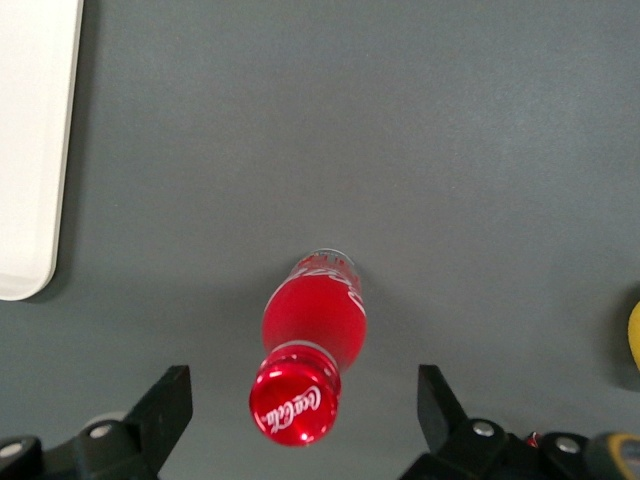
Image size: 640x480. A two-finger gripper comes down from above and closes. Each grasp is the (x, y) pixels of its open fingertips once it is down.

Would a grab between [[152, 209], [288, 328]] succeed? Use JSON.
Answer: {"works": false, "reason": "finger_hits_object"}

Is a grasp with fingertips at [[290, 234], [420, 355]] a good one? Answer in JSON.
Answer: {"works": false, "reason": "misses"}

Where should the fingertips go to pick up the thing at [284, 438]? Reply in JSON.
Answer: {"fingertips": [[236, 348], [367, 376]]}

